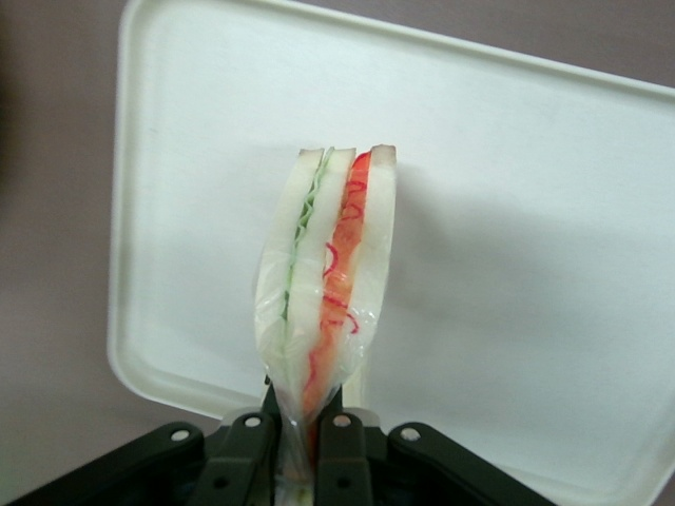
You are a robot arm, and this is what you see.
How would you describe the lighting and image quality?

The lighting is soft and rather dim, and the image looks slightly grainy.

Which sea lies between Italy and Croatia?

The Adriatic Sea lies between Italy and Croatia.

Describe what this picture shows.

A black gripper holds a wrapped sandwich with green and red-orange fillings above a plain, pale tray on a greyish-brown surface.

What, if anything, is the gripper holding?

The gripper is holding a sandwich in clear plastic wrap.

How much distance lies between the point at <172, 121> and the tray @ <506, 212>, point to point? Tell me briefly.

Roughly 20.1 centimeters.

